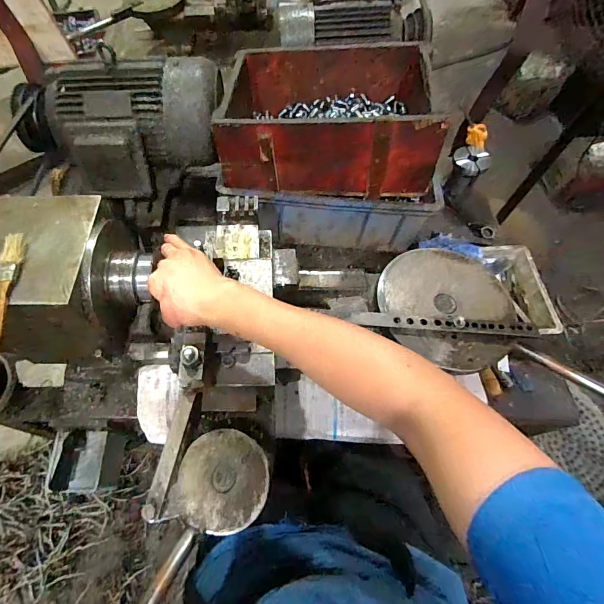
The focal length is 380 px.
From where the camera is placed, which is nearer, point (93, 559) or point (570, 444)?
point (93, 559)

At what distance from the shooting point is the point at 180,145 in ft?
2.140

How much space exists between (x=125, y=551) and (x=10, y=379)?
0.859m

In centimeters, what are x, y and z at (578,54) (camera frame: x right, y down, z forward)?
(135.1, -124.6, 196.6)

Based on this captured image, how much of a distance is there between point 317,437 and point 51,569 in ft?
3.385

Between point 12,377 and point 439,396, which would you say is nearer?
point 439,396

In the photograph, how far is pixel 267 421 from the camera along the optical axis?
494 millimetres

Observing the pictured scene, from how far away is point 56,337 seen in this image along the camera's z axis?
466 millimetres

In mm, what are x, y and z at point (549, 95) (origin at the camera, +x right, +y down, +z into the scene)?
(1334, -1154, 2178)

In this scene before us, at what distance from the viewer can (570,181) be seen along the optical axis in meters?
1.812

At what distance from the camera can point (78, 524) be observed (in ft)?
3.664

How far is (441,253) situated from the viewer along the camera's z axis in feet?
2.055

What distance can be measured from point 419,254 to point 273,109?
16.93 inches

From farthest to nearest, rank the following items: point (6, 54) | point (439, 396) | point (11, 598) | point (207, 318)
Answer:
1. point (11, 598)
2. point (6, 54)
3. point (207, 318)
4. point (439, 396)

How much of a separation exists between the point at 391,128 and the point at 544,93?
2.228m

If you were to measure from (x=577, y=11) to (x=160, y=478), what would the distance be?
8.417 feet

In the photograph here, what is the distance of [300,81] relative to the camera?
28.70 inches

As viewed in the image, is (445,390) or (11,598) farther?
(11,598)

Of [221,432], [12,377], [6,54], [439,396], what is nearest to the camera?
[439,396]

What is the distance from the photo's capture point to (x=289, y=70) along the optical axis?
2.342 feet

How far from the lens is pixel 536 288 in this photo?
0.745m

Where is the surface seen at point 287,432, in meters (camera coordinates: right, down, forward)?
(-0.031, 0.205, 0.629)

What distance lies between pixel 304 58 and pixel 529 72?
211.7cm
